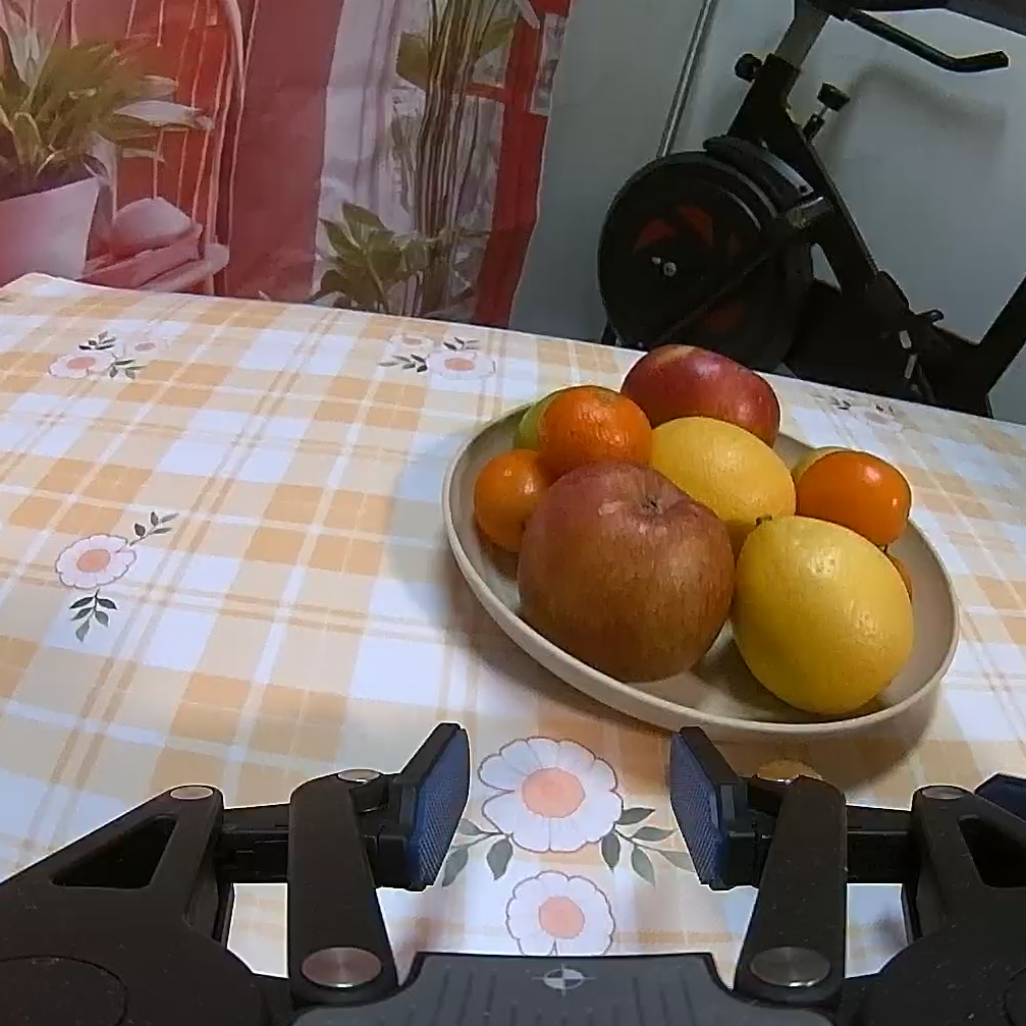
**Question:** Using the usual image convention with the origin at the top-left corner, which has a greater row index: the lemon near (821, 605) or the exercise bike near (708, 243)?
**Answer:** The lemon.

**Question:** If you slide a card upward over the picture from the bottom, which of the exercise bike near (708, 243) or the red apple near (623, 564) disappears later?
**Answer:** The exercise bike.

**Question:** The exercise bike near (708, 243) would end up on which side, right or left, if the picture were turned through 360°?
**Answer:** Right.

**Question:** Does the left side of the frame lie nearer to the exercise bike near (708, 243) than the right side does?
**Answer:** No.

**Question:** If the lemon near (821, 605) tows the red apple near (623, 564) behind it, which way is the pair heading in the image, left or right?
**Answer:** Right.

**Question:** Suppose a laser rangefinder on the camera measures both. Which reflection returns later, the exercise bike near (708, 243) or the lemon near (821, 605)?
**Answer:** The exercise bike.

